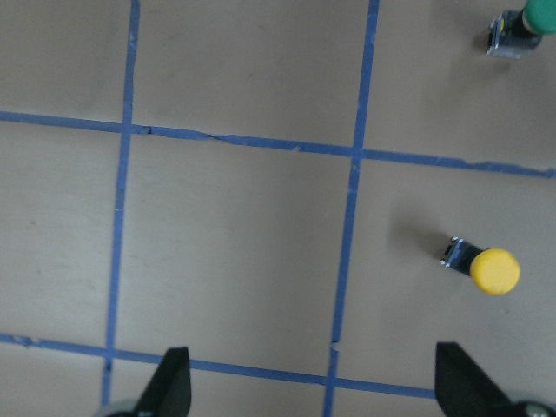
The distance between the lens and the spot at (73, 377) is 44 cm.
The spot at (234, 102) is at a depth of 41 cm.
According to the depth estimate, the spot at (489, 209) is 40 cm from the camera.
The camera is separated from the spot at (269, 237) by 42 cm.
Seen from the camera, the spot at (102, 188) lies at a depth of 43 cm.
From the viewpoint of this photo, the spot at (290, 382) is 43 cm away.
